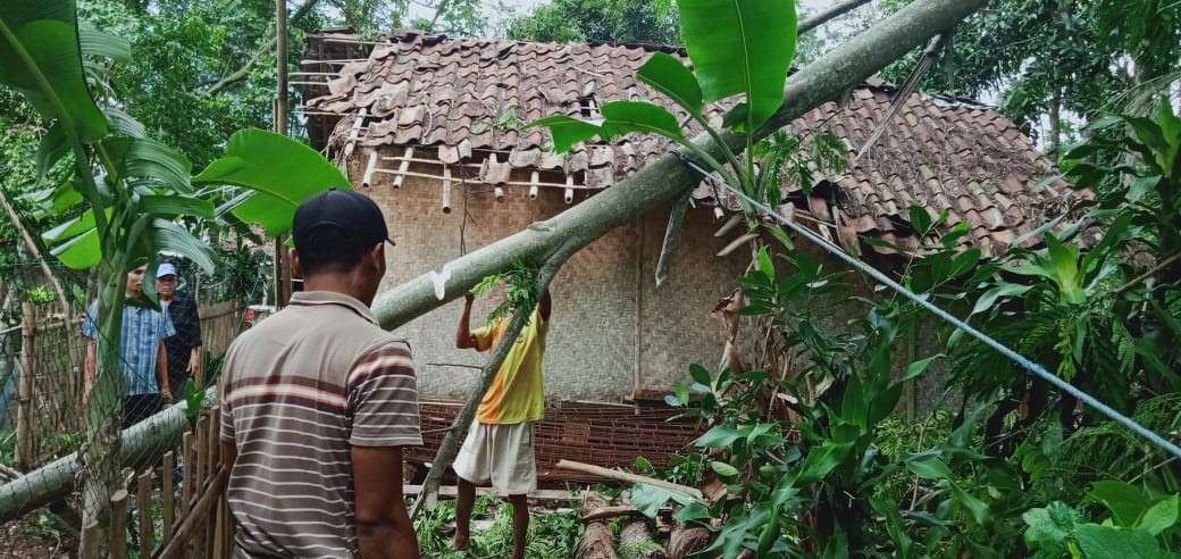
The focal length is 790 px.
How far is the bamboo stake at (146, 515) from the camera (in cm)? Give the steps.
Edges: (144, 472), (146, 558)
Real size ≈ 22.2 cm
Size in pixels = √((146 − 144)² + (558 − 472)²) = 86 px
Distance from the camera = focal length × real size ÷ size in pixels = 790 × 22.2 ÷ 86 = 203.9 cm
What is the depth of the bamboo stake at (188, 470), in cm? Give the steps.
Edges: (191, 431), (186, 509)
Real size ≈ 22.3 cm
Size in pixels = √((191 − 186)² + (509 − 431)²) = 78 px
Distance from the camera = focal length × real size ÷ size in pixels = 790 × 22.3 ÷ 78 = 225.9 cm
